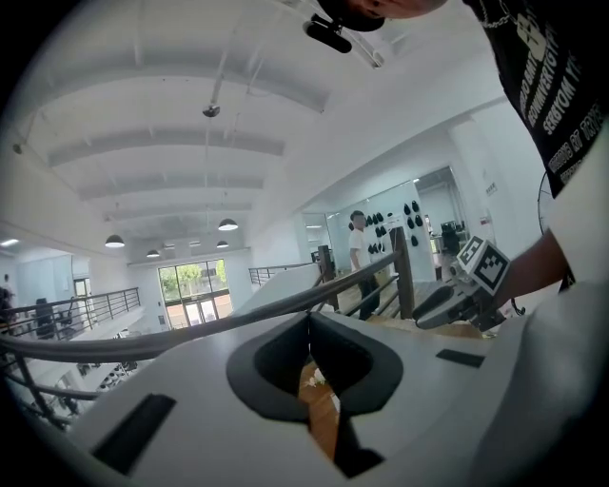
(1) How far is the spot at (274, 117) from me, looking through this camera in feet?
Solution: Its depth is about 6.9 ft.
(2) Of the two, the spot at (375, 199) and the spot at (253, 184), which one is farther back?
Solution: The spot at (253, 184) is further.
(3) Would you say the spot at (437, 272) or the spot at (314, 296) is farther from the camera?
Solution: It would be the spot at (437, 272).
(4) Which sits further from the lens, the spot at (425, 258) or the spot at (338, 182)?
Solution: The spot at (425, 258) is deeper.
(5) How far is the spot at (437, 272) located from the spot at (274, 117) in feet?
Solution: It's about 15.0 ft.
